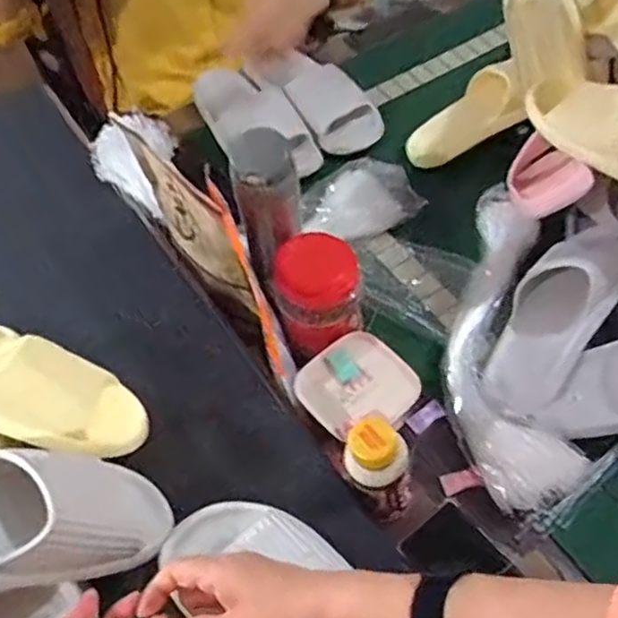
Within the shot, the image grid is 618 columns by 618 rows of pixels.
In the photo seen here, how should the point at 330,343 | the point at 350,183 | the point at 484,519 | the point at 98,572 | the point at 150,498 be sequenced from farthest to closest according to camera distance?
the point at 350,183, the point at 330,343, the point at 484,519, the point at 150,498, the point at 98,572

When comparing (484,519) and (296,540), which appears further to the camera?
(484,519)

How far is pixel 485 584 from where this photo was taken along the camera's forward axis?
371 millimetres

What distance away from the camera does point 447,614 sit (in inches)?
14.25

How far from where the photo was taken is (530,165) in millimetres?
783

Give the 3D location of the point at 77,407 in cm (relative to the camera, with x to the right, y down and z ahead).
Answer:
(-19.6, 8.6, 58.9)

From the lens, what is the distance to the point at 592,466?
0.66 meters

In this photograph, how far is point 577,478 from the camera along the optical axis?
2.147ft

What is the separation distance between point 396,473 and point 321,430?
0.14m

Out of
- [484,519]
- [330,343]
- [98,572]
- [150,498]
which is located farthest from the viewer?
[330,343]

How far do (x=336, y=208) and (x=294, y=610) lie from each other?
0.57m

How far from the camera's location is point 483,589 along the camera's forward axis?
367mm

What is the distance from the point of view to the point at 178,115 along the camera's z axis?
1.09 m

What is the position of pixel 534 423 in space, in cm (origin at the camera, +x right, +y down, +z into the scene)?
(24.3, 12.4, 68.8)

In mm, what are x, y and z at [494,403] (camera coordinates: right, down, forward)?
(204, 104, 704)

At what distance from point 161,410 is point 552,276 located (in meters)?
0.45

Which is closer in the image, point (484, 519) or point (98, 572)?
point (98, 572)

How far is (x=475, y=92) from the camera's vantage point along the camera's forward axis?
3.092 feet

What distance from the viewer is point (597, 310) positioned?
710 mm

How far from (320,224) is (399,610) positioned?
21.96 inches

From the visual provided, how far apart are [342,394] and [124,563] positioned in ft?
0.88

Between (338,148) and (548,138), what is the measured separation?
323mm

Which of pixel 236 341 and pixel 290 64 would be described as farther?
pixel 290 64
